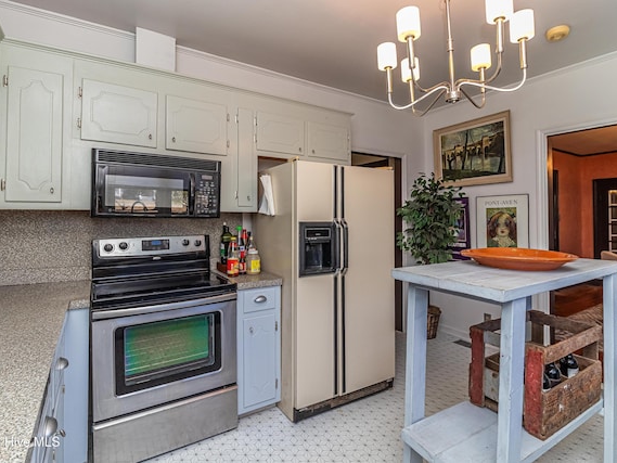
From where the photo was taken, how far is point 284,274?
2.27m

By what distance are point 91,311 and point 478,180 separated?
11.6 ft

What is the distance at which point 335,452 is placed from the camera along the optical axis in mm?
1897

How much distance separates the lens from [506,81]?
3.14 meters

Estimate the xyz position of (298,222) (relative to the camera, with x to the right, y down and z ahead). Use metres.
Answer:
(-0.06, -0.06, 2.15)

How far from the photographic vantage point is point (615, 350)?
1494mm

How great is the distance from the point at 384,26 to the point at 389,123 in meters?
1.57

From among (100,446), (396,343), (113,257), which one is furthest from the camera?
(396,343)

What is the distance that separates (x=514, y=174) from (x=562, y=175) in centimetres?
347

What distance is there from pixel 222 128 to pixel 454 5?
1.65m

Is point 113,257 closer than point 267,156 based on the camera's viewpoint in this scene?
Yes

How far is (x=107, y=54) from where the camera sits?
7.52ft

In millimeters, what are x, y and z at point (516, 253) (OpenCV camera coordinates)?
(974, 101, 1559)

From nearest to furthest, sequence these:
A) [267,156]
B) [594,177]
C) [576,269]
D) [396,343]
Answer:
1. [576,269]
2. [267,156]
3. [396,343]
4. [594,177]

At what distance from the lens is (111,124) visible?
199 centimetres

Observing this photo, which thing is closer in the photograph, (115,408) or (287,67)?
(115,408)

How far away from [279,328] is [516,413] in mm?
1507

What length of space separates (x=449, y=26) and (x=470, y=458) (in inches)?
72.3

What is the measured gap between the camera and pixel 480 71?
66.1 inches

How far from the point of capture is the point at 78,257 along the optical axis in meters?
2.16

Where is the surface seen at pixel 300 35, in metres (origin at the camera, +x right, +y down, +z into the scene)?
(-0.05, -1.37, 2.32)

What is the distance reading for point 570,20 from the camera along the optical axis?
2161 millimetres

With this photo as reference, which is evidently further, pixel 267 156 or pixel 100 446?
pixel 267 156
